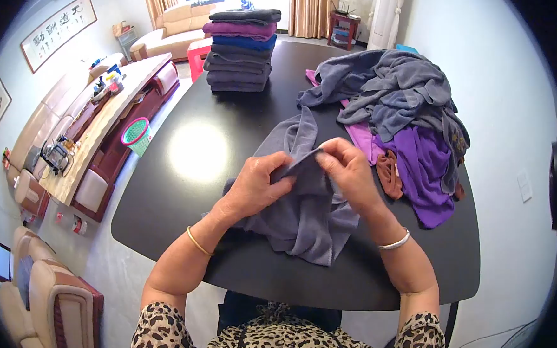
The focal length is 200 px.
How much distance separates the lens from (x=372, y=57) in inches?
17.91

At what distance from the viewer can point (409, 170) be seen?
366 mm

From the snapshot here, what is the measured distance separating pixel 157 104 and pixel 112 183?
2.929ft

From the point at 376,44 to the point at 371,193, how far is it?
9.685ft

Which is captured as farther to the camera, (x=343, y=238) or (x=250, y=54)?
(x=250, y=54)

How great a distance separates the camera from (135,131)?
1221 mm

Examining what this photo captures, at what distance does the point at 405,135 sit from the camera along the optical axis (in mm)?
372

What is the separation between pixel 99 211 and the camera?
3.294 feet

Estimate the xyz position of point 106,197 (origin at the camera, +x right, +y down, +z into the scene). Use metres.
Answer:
(-1.358, 0.158, 1.082)

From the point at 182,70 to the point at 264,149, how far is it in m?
2.502

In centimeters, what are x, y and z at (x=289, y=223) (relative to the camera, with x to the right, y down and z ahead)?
(1.7, 7.6, 29.5)

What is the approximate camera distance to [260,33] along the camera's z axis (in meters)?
0.388

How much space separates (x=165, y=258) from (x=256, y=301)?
30.1cm

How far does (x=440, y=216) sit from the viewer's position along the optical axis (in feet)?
1.086

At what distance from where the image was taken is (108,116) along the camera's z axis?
101.9cm

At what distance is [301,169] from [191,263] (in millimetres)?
223

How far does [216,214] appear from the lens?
25.6cm

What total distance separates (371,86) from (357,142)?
0.632 feet

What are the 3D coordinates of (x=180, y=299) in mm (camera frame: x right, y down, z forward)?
(-161, 206, 241)
